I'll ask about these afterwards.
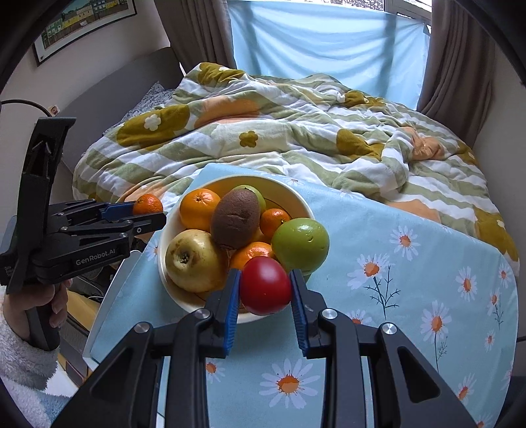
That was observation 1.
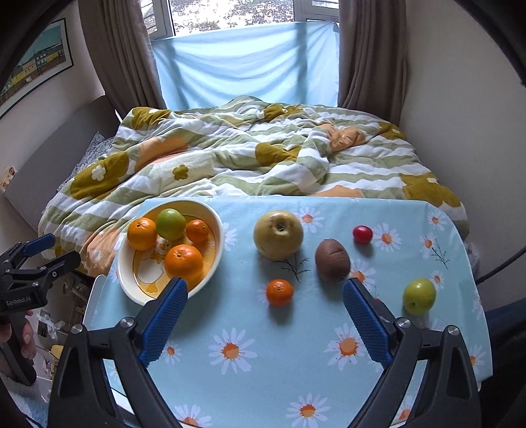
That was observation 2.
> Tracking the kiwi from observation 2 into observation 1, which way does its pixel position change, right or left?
Left
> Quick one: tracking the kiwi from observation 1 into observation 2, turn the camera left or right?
Right
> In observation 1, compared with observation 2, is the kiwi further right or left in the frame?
Left
